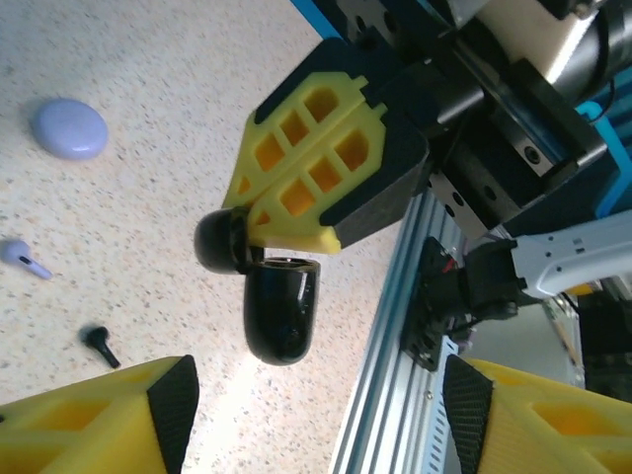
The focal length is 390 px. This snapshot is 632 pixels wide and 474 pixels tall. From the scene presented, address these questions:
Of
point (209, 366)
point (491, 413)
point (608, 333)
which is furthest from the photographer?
point (608, 333)

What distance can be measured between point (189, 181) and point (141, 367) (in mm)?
304

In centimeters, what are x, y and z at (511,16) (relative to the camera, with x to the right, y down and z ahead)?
(5.2, -5.9, 10.2)

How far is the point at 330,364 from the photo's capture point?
0.403 m

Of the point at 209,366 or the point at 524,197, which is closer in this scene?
the point at 524,197

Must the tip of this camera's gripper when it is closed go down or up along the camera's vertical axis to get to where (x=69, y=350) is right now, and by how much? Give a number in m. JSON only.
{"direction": "down", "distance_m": 0.044}

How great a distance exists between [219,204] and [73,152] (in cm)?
13.0

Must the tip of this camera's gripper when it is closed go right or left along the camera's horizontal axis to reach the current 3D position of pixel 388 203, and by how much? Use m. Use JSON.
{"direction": "right", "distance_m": 0.022}

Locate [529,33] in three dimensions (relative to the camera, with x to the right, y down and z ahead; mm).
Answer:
(57, -54, 101)

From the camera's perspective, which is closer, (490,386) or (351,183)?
(490,386)

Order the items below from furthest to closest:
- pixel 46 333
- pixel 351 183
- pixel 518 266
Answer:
pixel 518 266 → pixel 46 333 → pixel 351 183

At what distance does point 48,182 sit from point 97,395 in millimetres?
275

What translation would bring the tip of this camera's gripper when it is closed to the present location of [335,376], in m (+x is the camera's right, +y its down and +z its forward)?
(0.019, 0.113, 0.309)

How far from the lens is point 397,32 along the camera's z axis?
116 mm

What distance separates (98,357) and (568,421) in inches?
11.44

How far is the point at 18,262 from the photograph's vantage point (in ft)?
0.843

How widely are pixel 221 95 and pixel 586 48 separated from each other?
0.372 m

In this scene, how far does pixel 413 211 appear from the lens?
1.970 ft

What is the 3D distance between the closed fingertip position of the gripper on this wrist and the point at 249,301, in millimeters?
30

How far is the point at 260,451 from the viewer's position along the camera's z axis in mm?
326

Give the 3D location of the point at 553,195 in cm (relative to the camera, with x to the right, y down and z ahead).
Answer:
(44.6, -7.8, 71.5)

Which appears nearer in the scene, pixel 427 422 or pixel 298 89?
pixel 298 89

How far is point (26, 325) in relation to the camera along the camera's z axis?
251 millimetres

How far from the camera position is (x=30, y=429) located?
2.53 inches

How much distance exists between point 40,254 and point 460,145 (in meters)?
0.284

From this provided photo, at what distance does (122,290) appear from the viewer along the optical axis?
29.6 cm

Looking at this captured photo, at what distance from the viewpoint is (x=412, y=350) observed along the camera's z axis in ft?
1.584
